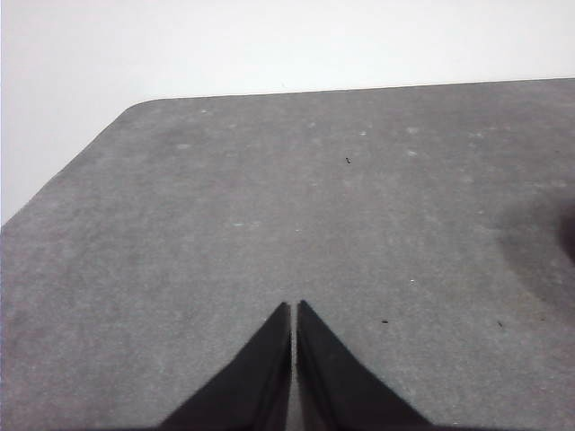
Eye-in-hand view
Along the viewing axis, pixel 426,168 lies beyond pixel 263,378 by 0.362 meters.
In camera coordinates, pixel 92,392 has a depth of 0.236 meters.
The distance of pixel 429,353 from pixel 426,386 is about 0.023 meters.
The Euclidean distance from pixel 263,378 to pixel 426,168 measures 0.400 meters.
In camera coordinates, pixel 429,353 has a depth of 0.247 meters.
The camera depth at pixel 426,386 is 0.229 meters.
Comparing pixel 207,57 and pixel 113,271, the more distant object is pixel 207,57.
